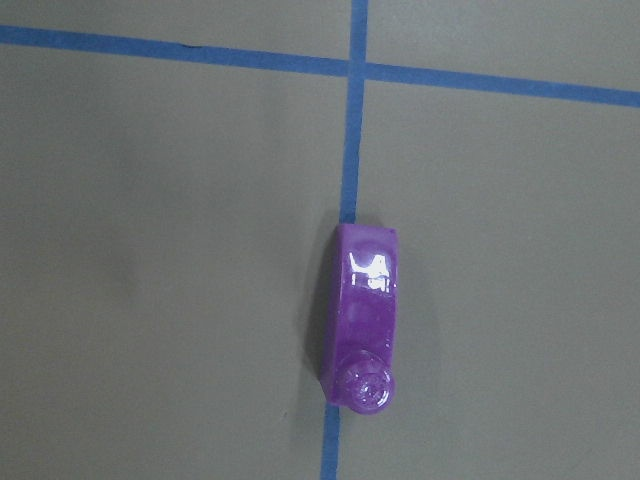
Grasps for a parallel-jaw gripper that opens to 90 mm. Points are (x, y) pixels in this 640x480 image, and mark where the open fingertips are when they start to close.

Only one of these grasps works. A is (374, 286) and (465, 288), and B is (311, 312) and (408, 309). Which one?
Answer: B

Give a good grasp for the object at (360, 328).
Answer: [[311, 306], [407, 314]]

